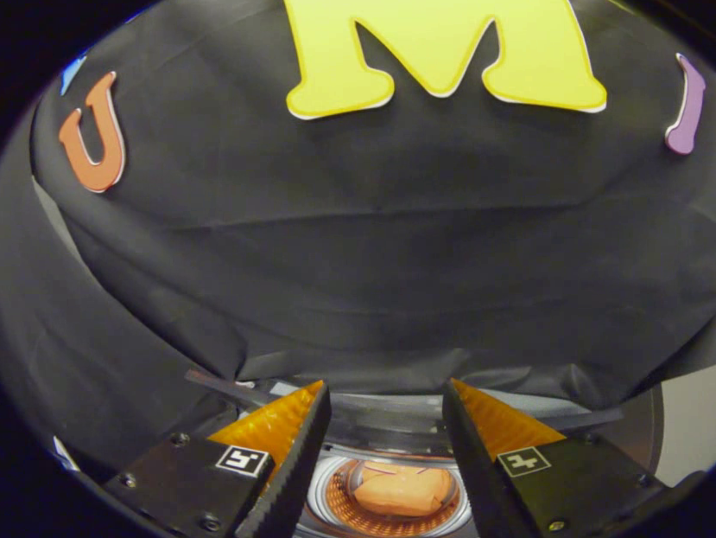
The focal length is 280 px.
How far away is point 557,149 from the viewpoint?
252 millimetres

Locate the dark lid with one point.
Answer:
(402, 420)

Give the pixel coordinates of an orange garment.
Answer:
(403, 489)

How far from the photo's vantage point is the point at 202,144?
316 mm

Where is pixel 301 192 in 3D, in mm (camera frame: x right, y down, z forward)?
(-81, -122, 372)

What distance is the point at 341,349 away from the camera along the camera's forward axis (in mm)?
738

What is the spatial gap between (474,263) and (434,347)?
0.330m

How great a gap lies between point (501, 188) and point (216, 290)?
640mm

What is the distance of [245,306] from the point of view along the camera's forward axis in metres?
0.653

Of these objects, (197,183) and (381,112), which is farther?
(197,183)

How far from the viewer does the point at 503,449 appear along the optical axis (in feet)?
0.225

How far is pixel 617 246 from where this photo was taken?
33.8 cm

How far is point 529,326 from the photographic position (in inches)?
21.30

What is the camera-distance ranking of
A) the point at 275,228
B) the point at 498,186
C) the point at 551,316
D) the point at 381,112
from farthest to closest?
the point at 551,316 → the point at 275,228 → the point at 498,186 → the point at 381,112

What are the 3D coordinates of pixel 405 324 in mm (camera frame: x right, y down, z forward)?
(103, 141, 595)

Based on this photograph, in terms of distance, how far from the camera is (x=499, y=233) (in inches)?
14.73

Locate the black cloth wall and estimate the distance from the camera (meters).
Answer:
(393, 256), 0.446 meters

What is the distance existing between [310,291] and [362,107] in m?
0.405

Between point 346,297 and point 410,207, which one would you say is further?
point 346,297
